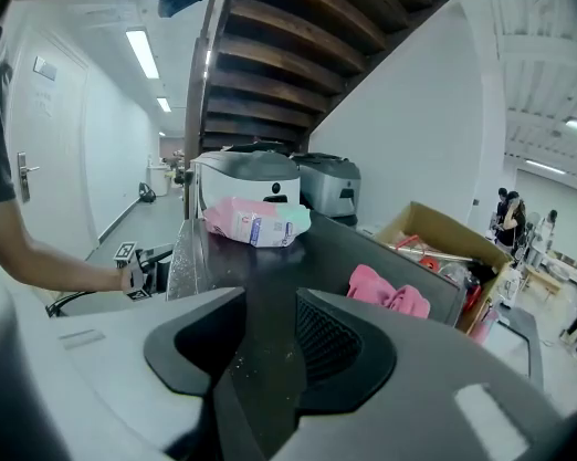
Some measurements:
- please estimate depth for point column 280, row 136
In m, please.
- 1.767 m.
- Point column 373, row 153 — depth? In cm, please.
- I'd say 122.9 cm.
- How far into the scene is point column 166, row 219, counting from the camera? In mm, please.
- 2351 mm, roughly.
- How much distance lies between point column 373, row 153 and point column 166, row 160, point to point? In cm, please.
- roughly 466.9 cm
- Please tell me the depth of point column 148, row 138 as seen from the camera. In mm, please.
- That's 2933 mm.
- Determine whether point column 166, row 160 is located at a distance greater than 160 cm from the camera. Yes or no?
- Yes
